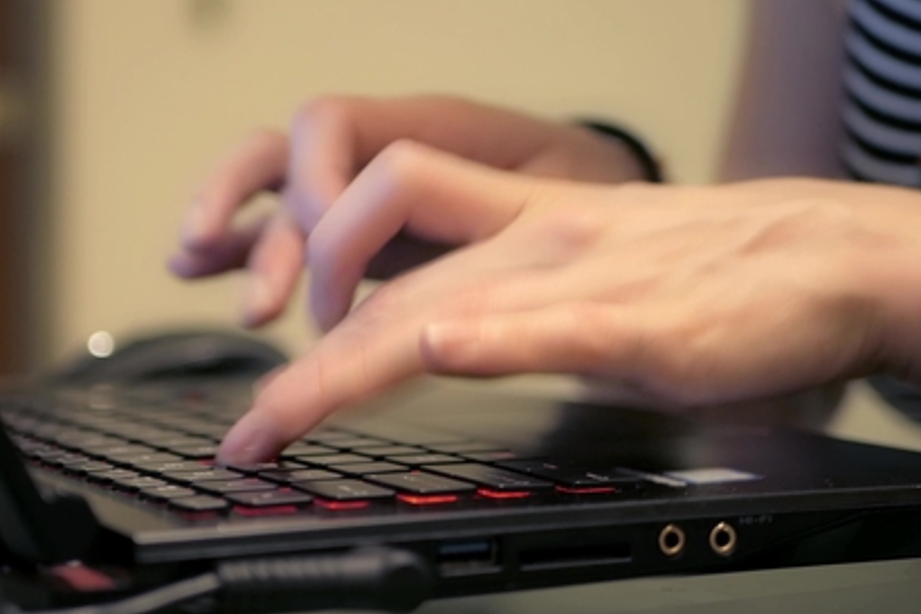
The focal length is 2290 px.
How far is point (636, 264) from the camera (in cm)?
55.3
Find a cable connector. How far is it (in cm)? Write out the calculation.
Position in the image: (326, 583)
Endpoints: (221, 585), (432, 579)
Size in the image = √((432 − 221)² + (585 − 579)²) = 211 px
True size ≈ 3.7 cm
Distance = focal length × true size / size in the image = 2290 × 3.7 / 211 = 40.2 cm
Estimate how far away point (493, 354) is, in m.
0.497
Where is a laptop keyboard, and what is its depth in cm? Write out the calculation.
Position in the image: (286, 486)
Endpoints: (7, 428), (645, 491)
Size in the image = √((645 − 7)² + (491 − 428)²) = 641 px
True size ≈ 14.1 cm
Distance = focal length × true size / size in the image = 2290 × 14.1 / 641 = 50.4 cm
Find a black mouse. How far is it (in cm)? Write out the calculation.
Position in the image: (178, 356)
Endpoints: (55, 376), (279, 349)
Size in the image = √((279 − 55)² + (376 − 349)²) = 226 px
True size ≈ 8.4 cm
Distance = focal length × true size / size in the image = 2290 × 8.4 / 226 = 85.1 cm
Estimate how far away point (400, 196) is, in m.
0.571
